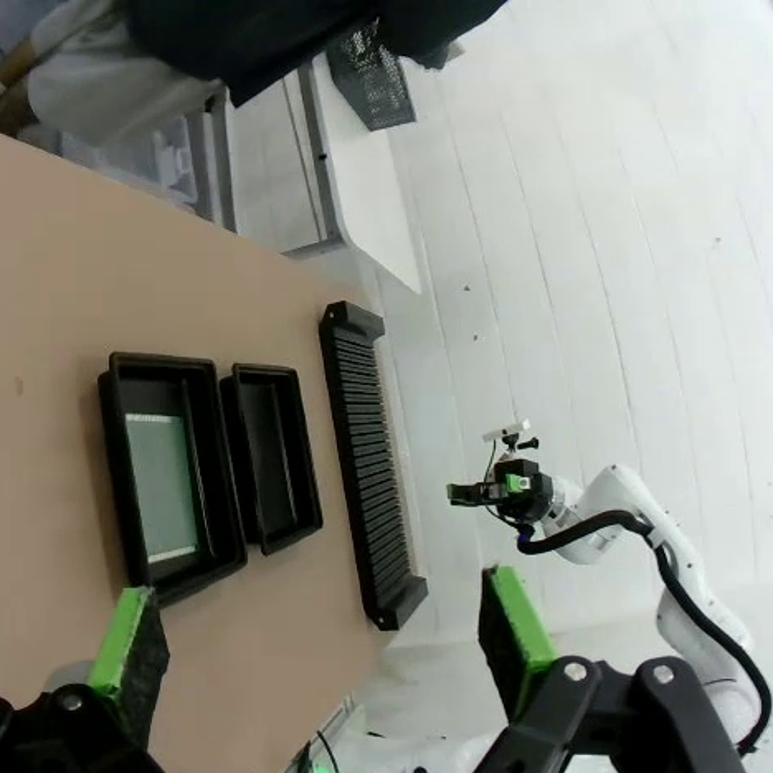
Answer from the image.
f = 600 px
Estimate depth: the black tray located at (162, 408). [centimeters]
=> Approximately 48.7 centimeters
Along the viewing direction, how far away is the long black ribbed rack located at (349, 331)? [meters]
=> Approximately 0.886 meters
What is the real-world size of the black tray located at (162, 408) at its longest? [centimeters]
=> Approximately 18.8 centimeters
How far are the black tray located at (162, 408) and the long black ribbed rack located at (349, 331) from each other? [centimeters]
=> Approximately 44.6 centimeters
